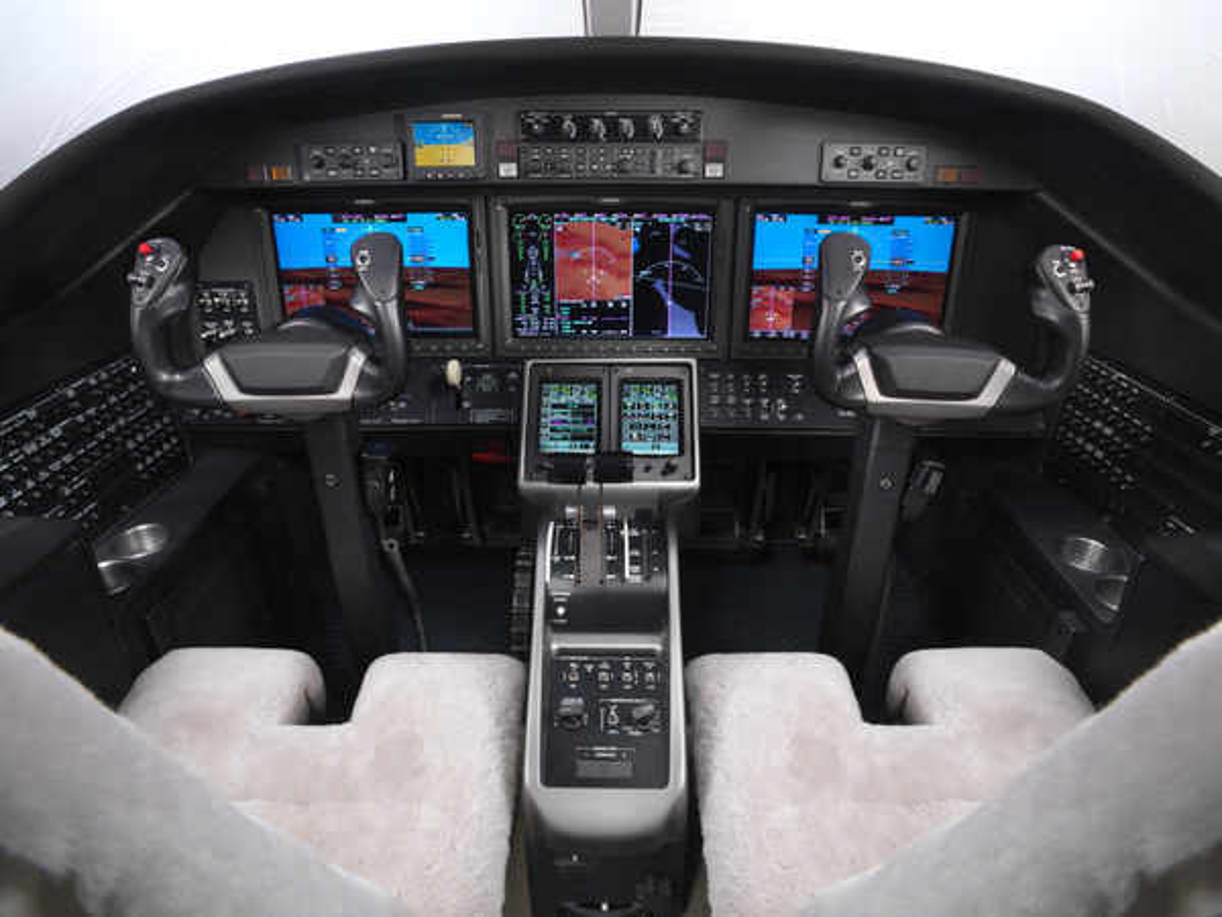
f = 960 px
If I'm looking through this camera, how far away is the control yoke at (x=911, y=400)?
I'd estimate 113.8 centimetres.
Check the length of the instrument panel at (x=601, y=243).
Roughly 133.7 centimetres.
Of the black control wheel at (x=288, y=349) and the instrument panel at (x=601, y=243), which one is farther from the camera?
The instrument panel, I'd say.
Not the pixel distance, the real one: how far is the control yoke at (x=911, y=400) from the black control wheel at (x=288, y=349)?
Around 74.4 centimetres, point to point.
